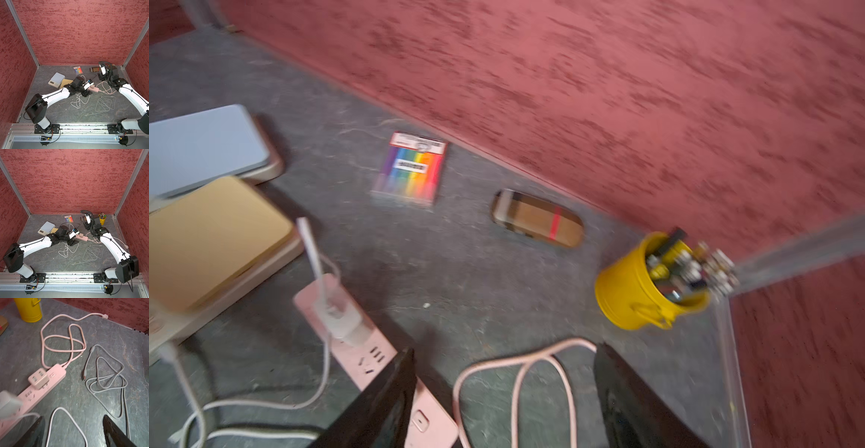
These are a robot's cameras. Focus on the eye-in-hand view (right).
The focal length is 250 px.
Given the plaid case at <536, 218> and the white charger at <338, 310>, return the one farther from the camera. the plaid case
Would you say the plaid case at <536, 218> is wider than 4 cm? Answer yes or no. yes
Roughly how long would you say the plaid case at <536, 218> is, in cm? 16.0 cm
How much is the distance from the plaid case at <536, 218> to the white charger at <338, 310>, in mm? 285 mm
